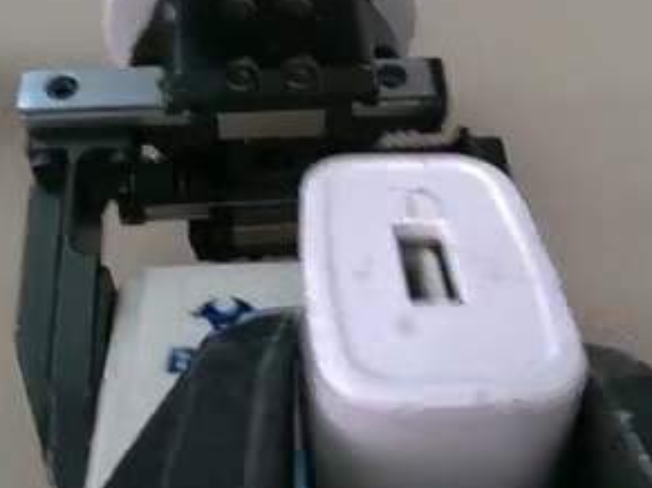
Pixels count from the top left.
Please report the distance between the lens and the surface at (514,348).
0.077 m
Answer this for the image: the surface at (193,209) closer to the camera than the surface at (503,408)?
No
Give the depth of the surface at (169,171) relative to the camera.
0.160 m
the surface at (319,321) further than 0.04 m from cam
Yes
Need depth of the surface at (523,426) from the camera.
0.074 m
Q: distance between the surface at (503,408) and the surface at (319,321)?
0.018 m
